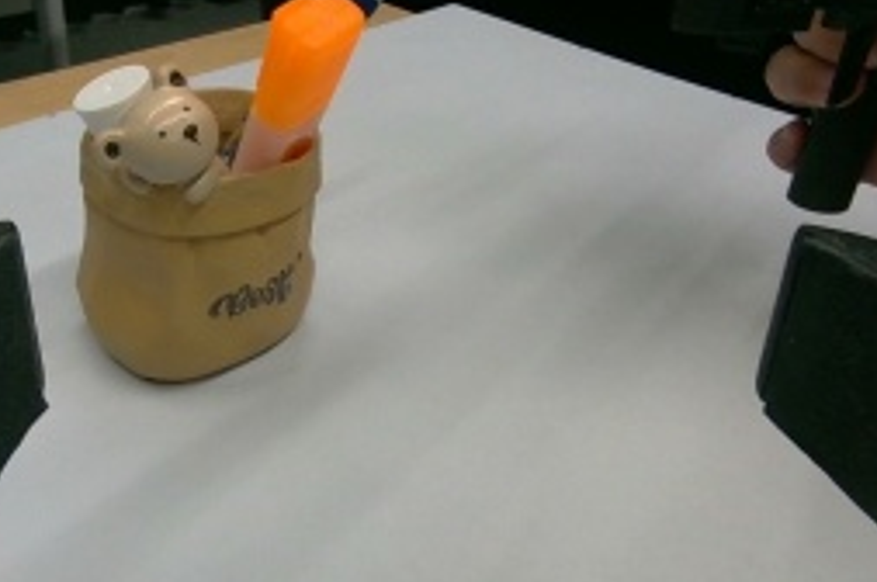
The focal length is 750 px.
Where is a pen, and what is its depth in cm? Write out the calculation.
Pixel: (317, 22)
Endpoints: (269, 36), (343, 74)
Size in the image = √((343 − 269)² + (74 − 36)²) = 83 px
True size ≈ 2.3 cm
Distance = focal length × true size / size in the image = 750 × 2.3 / 83 = 20.8 cm
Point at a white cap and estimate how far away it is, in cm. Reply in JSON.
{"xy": [109, 95], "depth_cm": 22.3}
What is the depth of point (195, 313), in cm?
24.2
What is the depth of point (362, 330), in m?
0.295
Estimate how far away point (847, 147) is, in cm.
28.8
